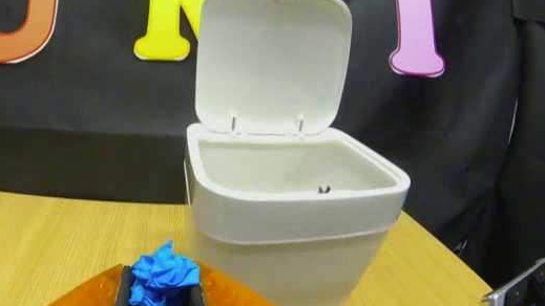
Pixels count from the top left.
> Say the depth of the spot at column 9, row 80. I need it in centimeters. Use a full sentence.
The camera is separated from the spot at column 9, row 80 by 47.5cm.
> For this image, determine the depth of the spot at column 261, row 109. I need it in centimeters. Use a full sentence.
The spot at column 261, row 109 sits 38.7cm from the camera.
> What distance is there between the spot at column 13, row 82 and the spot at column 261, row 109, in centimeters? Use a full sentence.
Taking depth into account, the spot at column 13, row 82 and the spot at column 261, row 109 are 49.3cm apart.
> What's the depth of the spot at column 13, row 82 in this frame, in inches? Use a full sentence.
In this image, the depth of the spot at column 13, row 82 is roughly 18.8in.
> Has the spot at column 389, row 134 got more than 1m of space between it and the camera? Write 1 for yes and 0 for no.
0
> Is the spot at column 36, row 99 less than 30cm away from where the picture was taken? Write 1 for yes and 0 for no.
0
